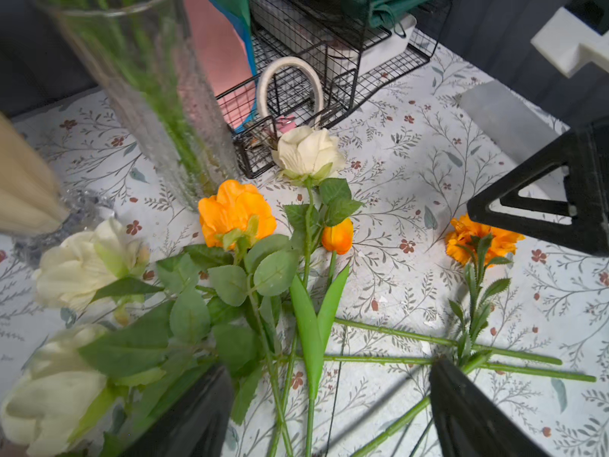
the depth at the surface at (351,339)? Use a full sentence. Seen from the camera, the surface at (351,339) lies at a depth of 9.7 inches.
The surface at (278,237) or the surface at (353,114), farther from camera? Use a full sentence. When the surface at (278,237) and the surface at (353,114) are compared by camera distance, the farther is the surface at (353,114).
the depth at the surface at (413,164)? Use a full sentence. In this image, the depth of the surface at (413,164) is roughly 13.6 inches.
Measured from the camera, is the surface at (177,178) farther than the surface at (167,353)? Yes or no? Yes.
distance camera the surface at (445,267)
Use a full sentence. Measured from the camera, the surface at (445,267) is 11.0 inches away.
